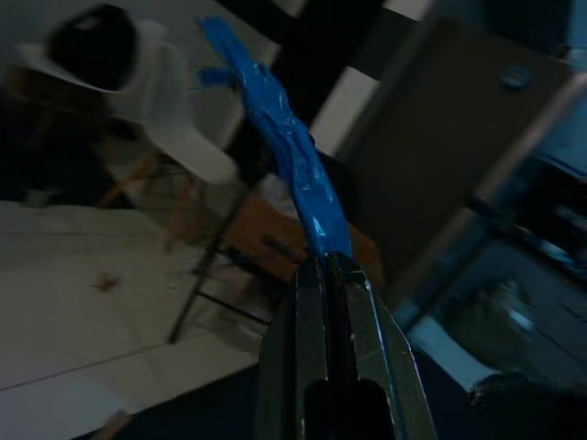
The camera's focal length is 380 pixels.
Query: From this vantage point, how far off is pixel (348, 285) (metres)? Round it. Number only.
Result: 0.08
Query: How far would I have to move to get from pixel (294, 192) to pixel (149, 347) in a straight line (metres)? Round it. Number only.
Result: 1.05
Query: What distance separates pixel (149, 347) from the camera (metres)? Round it. Number only.
Result: 1.02
Query: Of the two, pixel (294, 192) and pixel (254, 250), which is closest to the camera?
Result: pixel (294, 192)
